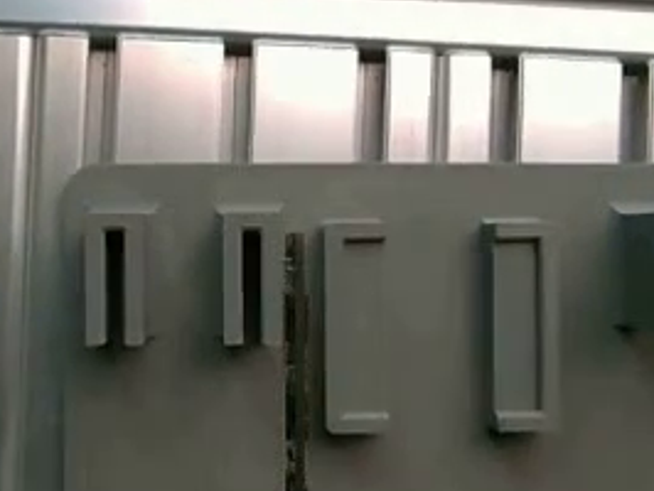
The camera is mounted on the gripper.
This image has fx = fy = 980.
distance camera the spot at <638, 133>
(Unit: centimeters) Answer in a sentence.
In this image, the depth of the spot at <638, 133> is roughly 30.3 cm.
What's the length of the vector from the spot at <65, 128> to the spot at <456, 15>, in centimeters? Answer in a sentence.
The real-world distance between the spot at <65, 128> and the spot at <456, 15> is approximately 12.0 cm.
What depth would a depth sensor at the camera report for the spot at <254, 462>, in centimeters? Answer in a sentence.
Looking through the camera, the spot at <254, 462> is about 27.8 cm away.
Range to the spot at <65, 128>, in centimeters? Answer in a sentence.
The camera sees the spot at <65, 128> at a depth of 27.6 cm.
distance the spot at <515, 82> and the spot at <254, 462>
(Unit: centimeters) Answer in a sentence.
From the spot at <515, 82> to the spot at <254, 462> it is 13.6 cm.
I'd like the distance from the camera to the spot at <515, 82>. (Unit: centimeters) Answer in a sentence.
From the lens, the spot at <515, 82> is about 29.8 cm away.
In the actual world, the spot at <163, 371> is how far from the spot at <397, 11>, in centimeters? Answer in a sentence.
Measured in 3D, the distance from the spot at <163, 371> to the spot at <397, 11> is 12.6 cm.
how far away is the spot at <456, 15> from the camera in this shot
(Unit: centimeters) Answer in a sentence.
The camera sees the spot at <456, 15> at a depth of 29.2 cm.
